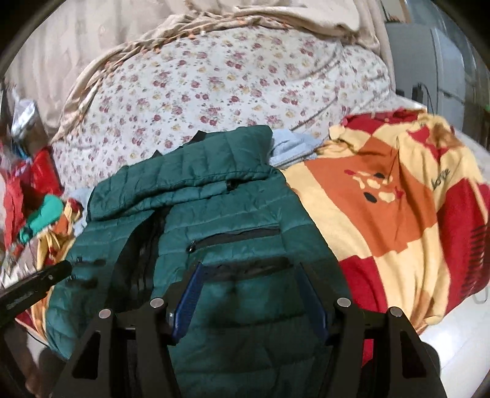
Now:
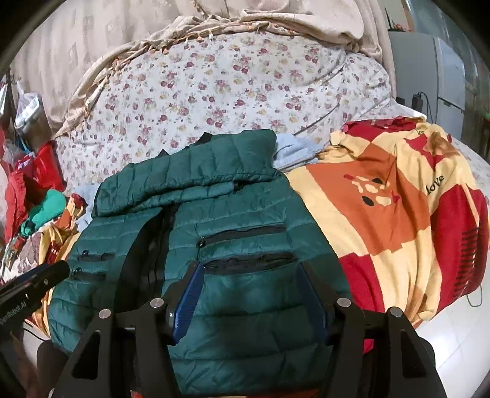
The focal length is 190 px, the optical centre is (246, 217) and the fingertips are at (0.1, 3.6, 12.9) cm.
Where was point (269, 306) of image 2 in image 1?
[263, 318]
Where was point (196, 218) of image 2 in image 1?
[187, 220]
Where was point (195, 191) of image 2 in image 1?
[187, 192]
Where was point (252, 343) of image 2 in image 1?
[245, 356]
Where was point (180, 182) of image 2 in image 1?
[171, 183]
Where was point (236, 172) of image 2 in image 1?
[229, 171]
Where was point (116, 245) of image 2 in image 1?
[108, 250]
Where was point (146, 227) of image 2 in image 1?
[136, 232]
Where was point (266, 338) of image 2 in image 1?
[260, 351]
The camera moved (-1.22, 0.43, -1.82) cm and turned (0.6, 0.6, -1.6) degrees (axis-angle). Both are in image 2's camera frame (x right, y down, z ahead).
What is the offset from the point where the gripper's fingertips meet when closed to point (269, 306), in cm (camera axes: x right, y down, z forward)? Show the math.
In image 1: (263, 318)
Lens distortion: too large to triangulate
Depth by eye ≈ 16.3 cm
Right of the camera ≈ 2.2 cm
Down from the camera ≈ 8.4 cm
From the fingertips = (right, down, depth) - fingertips = (2.2, 8.4, 16.3) - (0.1, 3.6, 12.9) = (2.1, 4.8, 3.4) cm
Would the fingertips close on that exact spot? no
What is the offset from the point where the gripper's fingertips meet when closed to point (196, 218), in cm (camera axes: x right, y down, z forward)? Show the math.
In image 1: (187, 220)
Lens distortion: too large to triangulate
Depth by eye ≈ 28.0 cm
Right of the camera ≈ -7.6 cm
Down from the camera ≈ 0.1 cm
From the fingertips = (right, down, depth) - fingertips = (-7.6, 0.1, 28.0) - (0.1, 3.6, 12.9) = (-7.7, -3.5, 15.1) cm
Would the fingertips close on that exact spot? no
